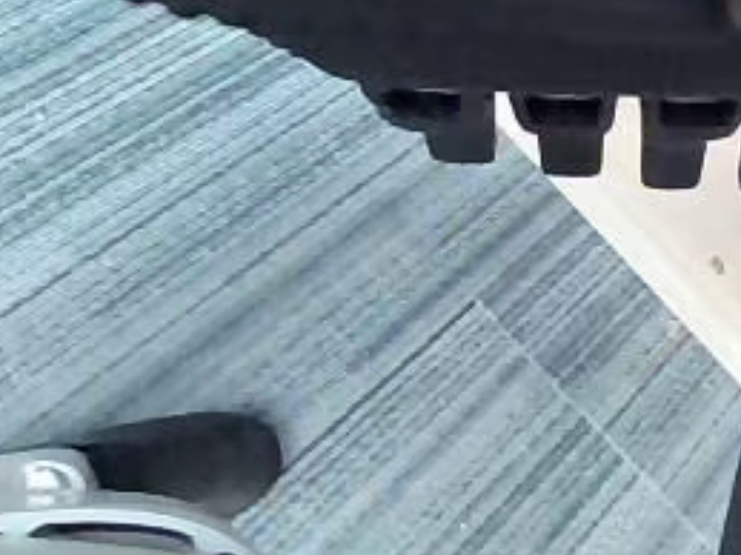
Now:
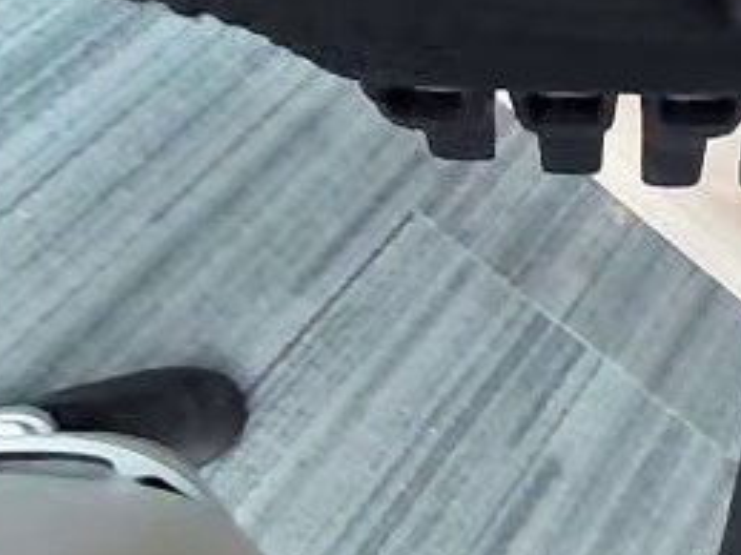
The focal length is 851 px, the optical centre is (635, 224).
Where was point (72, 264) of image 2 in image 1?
[145, 316]
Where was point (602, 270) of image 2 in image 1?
[649, 382]
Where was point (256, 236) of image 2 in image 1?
[322, 308]
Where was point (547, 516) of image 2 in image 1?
out of view
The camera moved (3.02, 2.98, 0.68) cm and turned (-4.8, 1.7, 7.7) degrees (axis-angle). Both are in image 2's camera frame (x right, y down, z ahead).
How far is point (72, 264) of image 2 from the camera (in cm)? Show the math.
Match in image 1: (145, 316)
Lens distortion: small
With the camera's turn undone = (145, 316) rotated by (4.8, -1.7, -7.7) degrees = (128, 312)
Parallax in x = 128 - 72 = 56 px
Pixels from centre = 128 - 635 = -507 px
Depth = (focal length · move right - pixels from centre · move ahead) / parallax = (851 · 3.02 - (-507) · 0.68) / 56 = (2570.02 - (-344.76)) / 56 = 2914.78 / 56 = 52.0 cm
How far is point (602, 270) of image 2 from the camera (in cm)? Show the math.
Match in image 1: (649, 382)
Lens distortion: small
With the camera's turn undone = (649, 382) rotated by (4.8, -1.7, -7.7) degrees = (640, 308)
Parallax in x = 640 - 602 = 38 px
Pixels from centre = 640 - 635 = 5 px
Depth = (focal length · move right - pixels from centre · move ahead) / parallax = (851 · 3.02 - 5 · 0.68) / 38 = (2570.02 - 3.4) / 38 = 2566.62 / 38 = 67.5 cm
